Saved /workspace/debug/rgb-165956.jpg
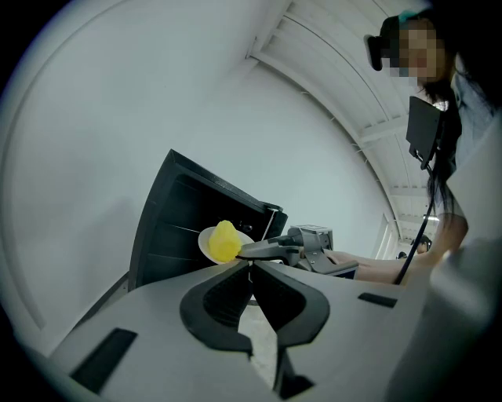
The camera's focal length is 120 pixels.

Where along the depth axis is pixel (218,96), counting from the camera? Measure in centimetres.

91.4

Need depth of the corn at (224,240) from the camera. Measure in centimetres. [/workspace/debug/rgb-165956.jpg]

19.0

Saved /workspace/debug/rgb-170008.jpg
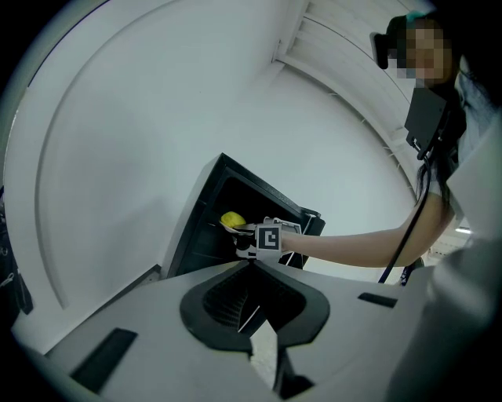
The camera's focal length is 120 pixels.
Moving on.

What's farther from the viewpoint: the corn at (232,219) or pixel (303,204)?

pixel (303,204)

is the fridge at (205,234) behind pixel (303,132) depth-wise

Nope

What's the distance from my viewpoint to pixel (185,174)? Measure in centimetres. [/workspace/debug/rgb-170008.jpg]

78.1

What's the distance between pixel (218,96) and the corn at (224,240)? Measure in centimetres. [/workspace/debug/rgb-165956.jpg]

133.3

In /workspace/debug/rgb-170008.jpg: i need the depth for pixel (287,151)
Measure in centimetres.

104.0

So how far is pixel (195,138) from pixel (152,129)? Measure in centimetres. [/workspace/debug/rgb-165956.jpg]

36.1

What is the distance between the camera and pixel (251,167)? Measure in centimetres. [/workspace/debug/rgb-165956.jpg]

107.0

